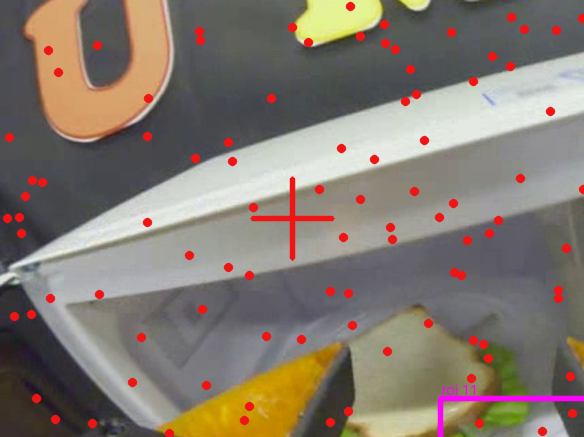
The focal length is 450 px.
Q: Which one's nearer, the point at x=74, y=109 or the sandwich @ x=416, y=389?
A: The sandwich @ x=416, y=389, it seems.
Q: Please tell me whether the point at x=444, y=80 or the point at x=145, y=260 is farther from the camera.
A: My answer is the point at x=444, y=80.
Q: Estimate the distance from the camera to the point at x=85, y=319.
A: Estimated at 228mm.
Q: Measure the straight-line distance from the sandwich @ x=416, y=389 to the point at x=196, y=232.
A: Roughly 190mm.
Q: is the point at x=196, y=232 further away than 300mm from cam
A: no
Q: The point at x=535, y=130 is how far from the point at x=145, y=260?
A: They're about 169mm apart.
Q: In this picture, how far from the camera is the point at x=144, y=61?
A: Depth: 587mm.
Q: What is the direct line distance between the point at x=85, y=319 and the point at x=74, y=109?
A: I get 555mm.
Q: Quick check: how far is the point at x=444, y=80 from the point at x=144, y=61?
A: Roughly 430mm in a straight line.
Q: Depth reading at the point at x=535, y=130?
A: It's roughly 113mm from the lens.
